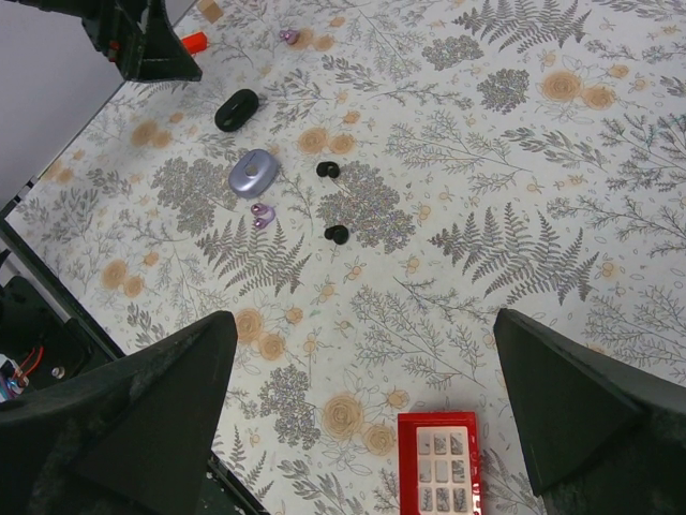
Prompt: My fingers vs the purple earbud near (261, 209): how far apart, left to right? [cm] Number only. Positive means left.
Response: 12.4

Prompt: What's the forward offset of the purple earbud near (261, 209) from the fingertips along the tool axis? [cm] Number only.
Response: 31.2

Prompt: how far to the black earbud near (327, 168) from the fingertips
[cm] Number only.
Response: 41.3

Prompt: So is the purple case near (254, 172) left of the fingers, or right of them?
Response: left

